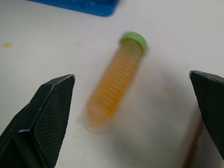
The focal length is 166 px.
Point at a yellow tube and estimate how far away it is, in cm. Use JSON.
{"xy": [115, 80], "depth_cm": 16.6}
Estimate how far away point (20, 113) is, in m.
0.06
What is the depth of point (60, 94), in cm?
7.8
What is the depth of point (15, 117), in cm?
6.0
